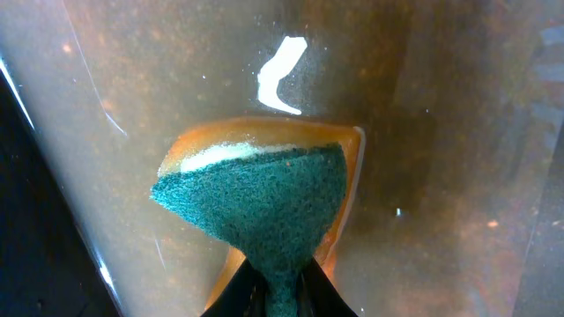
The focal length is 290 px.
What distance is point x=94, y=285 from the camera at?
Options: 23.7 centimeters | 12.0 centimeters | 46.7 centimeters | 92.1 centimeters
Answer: 12.0 centimeters
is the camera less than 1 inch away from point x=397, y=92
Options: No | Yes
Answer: No
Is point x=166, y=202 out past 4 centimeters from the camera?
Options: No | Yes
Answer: Yes
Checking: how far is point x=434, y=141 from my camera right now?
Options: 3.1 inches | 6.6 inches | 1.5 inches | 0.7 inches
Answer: 3.1 inches
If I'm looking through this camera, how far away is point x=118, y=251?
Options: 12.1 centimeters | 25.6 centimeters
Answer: 12.1 centimeters
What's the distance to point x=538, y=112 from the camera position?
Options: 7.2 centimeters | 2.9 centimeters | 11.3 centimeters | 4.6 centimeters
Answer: 7.2 centimeters
